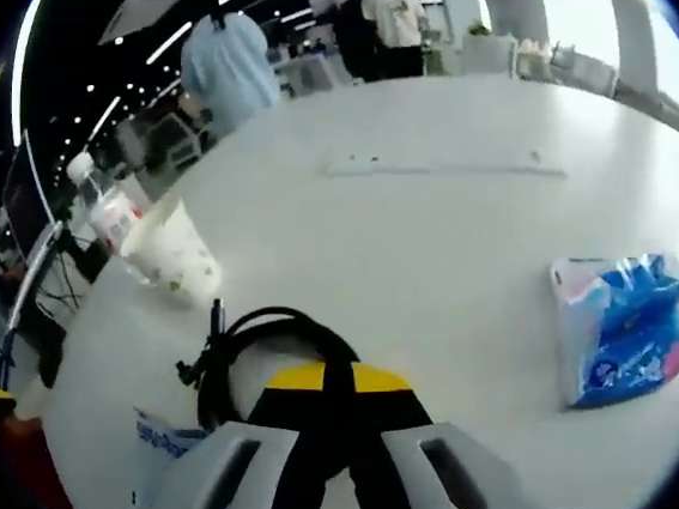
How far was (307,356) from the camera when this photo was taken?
0.142m

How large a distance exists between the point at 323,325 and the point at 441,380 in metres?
0.078

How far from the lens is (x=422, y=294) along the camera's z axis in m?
0.150

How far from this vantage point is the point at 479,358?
11.1 centimetres

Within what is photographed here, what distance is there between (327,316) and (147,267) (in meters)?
0.141

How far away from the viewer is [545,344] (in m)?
0.100

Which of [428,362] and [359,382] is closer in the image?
[359,382]

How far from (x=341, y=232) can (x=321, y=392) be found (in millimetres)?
146

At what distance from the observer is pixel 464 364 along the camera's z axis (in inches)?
4.42

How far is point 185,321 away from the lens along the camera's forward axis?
188 millimetres

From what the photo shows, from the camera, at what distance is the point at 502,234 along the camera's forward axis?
0.160m

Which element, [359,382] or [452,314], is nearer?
[359,382]

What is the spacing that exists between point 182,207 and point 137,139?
5.261 metres

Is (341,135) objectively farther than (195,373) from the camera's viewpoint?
Yes

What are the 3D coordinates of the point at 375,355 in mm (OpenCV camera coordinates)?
(20, 56, 132)

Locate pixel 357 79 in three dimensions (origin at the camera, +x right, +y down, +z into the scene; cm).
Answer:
(15.9, -154.2, 185.7)

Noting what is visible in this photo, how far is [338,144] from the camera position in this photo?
1.129ft
